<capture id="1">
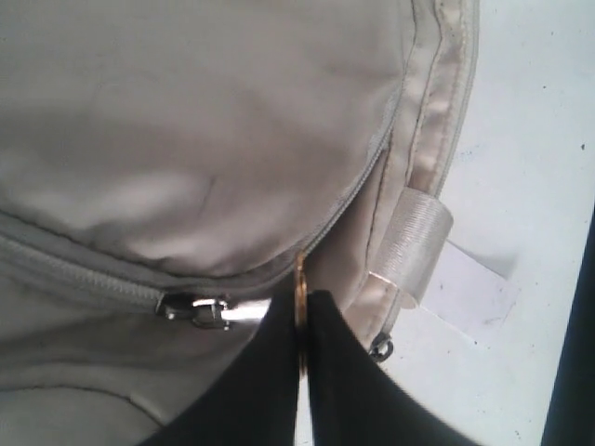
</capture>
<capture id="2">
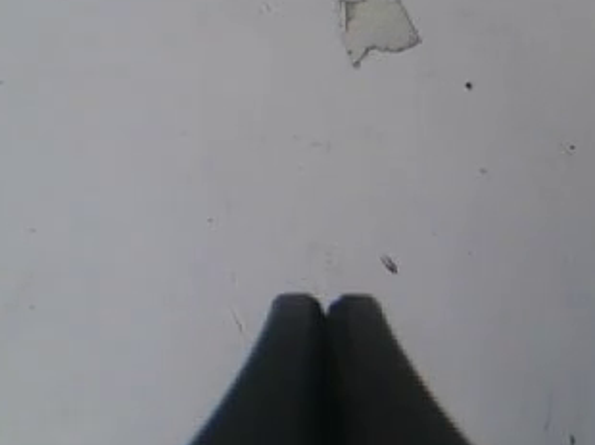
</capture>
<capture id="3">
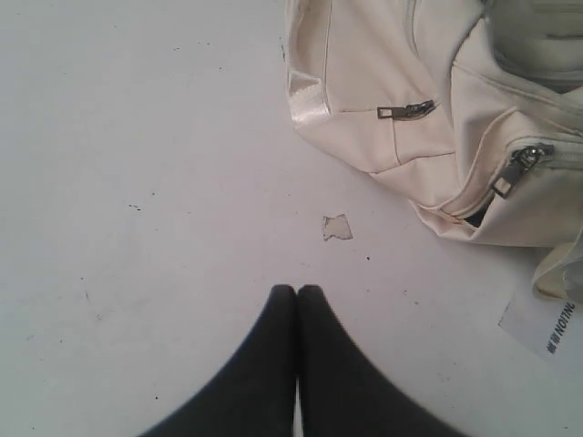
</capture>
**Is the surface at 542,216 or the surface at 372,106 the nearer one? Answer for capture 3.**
The surface at 542,216.

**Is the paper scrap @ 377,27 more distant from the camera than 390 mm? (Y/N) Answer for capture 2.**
N.

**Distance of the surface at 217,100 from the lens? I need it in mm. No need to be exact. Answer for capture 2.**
250 mm.

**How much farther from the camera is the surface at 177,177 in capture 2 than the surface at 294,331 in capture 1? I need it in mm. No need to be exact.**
149 mm.

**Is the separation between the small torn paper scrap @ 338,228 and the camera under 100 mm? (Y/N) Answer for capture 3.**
N.

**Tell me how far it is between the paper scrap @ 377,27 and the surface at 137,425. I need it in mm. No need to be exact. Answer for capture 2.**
119 mm.

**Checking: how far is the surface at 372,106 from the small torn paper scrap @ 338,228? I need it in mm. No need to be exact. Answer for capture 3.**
100 mm.

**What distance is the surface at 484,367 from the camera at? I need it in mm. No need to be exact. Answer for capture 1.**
319 mm.

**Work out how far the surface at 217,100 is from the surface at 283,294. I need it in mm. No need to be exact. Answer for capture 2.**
55 mm.

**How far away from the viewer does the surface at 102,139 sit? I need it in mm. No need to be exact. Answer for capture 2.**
247 mm.

